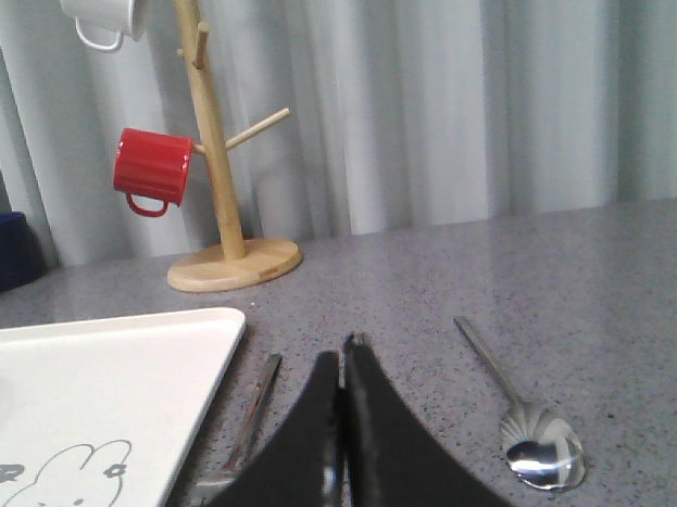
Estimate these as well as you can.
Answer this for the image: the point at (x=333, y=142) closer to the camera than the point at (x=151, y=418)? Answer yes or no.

No

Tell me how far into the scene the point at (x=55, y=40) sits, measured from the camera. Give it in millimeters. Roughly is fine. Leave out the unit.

634

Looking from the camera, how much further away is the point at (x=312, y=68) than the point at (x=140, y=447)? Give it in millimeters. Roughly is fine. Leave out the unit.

320

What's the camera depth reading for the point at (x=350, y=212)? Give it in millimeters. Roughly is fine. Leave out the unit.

672

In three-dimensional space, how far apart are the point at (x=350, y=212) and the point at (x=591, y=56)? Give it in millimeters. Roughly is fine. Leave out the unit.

326

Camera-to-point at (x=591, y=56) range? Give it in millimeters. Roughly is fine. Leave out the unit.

606

